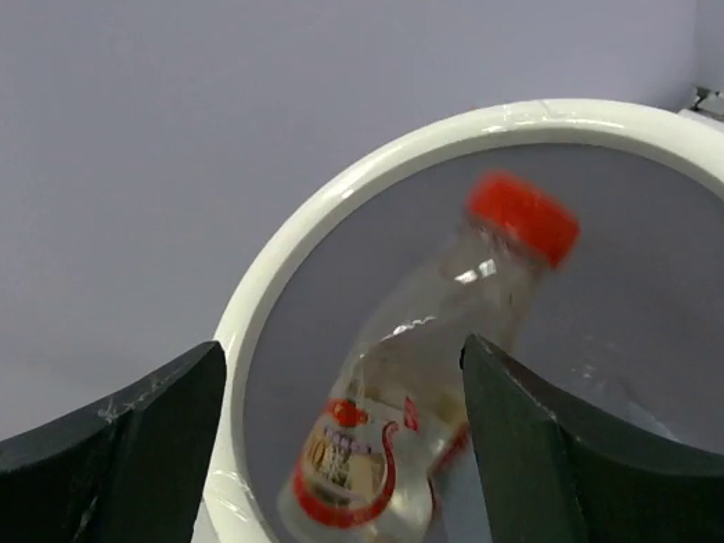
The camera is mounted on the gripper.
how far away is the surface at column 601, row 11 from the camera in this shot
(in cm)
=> 47.0 centimetres
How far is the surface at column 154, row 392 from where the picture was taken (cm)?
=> 10.4 centimetres
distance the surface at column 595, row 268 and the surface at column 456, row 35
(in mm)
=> 217 millimetres
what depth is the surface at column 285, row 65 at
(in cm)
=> 38.0 centimetres
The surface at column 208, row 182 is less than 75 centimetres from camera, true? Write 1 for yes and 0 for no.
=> 1
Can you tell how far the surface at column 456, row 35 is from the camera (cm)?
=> 42.4 centimetres
